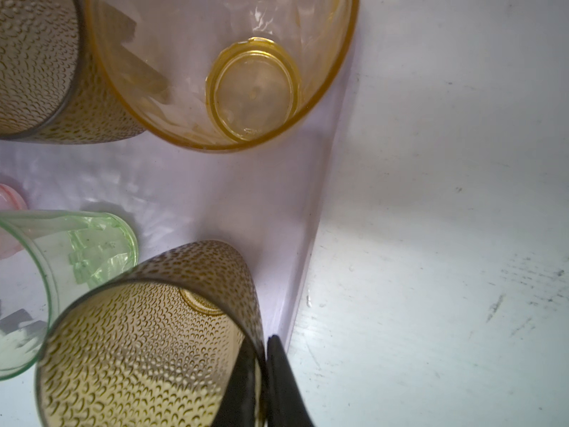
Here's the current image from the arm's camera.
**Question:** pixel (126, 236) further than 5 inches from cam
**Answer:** yep

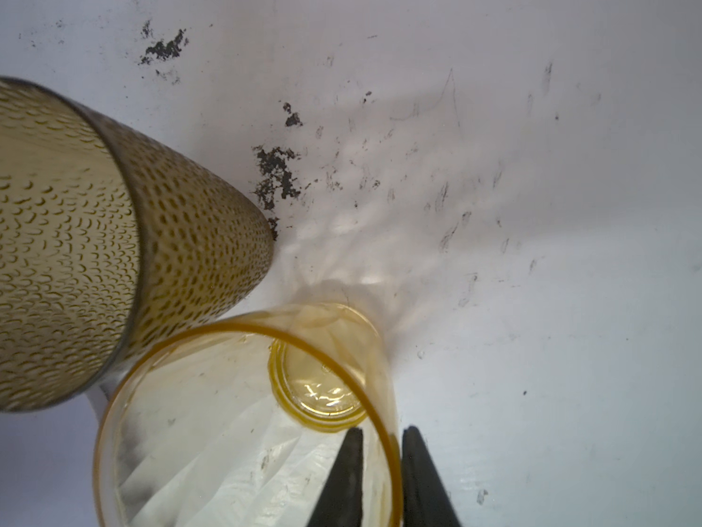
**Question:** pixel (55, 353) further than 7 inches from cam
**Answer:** nope

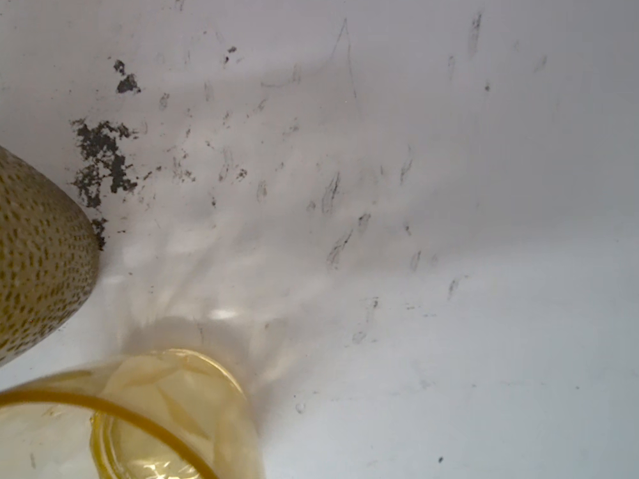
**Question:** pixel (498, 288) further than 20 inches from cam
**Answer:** nope

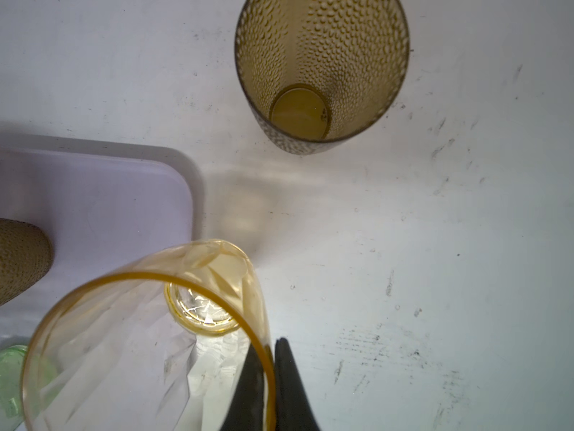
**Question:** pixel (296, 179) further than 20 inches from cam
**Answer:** nope

